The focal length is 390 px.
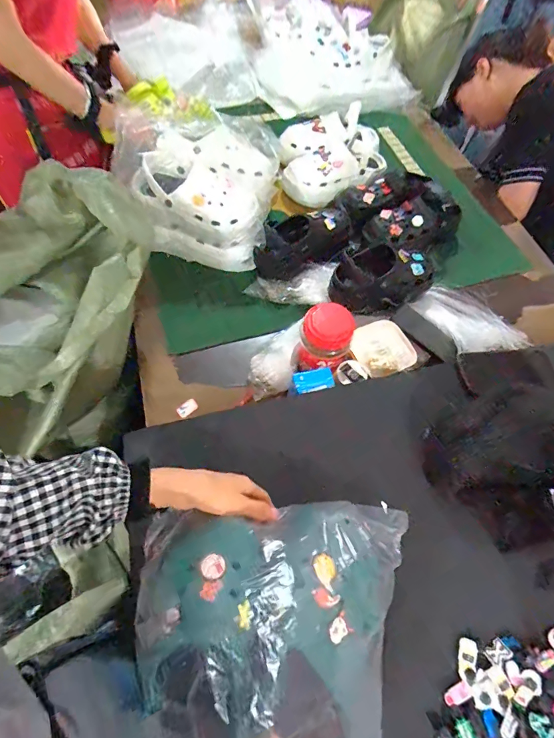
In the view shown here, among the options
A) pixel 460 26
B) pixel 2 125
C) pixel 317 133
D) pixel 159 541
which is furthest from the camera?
pixel 460 26

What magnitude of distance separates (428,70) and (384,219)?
1.305 m

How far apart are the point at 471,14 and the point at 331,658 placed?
2.080 m

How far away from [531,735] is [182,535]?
1.413 feet

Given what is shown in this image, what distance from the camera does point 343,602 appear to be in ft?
1.366

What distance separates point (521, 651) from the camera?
46.0 centimetres

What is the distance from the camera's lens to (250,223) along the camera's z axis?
0.810m

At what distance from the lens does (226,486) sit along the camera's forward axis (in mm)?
453

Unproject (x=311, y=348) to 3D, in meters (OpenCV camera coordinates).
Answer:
(0.061, -0.035, 0.687)

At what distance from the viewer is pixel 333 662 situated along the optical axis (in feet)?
1.232

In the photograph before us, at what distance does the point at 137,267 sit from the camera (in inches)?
23.10

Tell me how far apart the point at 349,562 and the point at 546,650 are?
0.267 m

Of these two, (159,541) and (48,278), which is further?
(48,278)

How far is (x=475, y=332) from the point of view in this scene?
31.17 inches

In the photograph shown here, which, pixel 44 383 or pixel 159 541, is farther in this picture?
pixel 44 383

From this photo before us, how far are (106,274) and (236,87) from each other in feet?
3.444

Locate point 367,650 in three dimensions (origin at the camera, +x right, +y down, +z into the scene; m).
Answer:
(0.094, 0.293, 0.410)

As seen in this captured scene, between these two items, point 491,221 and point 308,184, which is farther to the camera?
point 491,221

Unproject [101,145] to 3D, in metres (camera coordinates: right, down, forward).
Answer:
(-0.402, -0.511, 0.903)

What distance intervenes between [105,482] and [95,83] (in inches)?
45.88

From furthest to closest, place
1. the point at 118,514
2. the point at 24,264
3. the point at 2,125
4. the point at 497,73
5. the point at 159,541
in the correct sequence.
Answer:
the point at 497,73 → the point at 2,125 → the point at 24,264 → the point at 159,541 → the point at 118,514

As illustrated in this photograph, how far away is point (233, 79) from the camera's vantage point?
1.261m

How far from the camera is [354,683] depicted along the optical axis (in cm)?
38.2
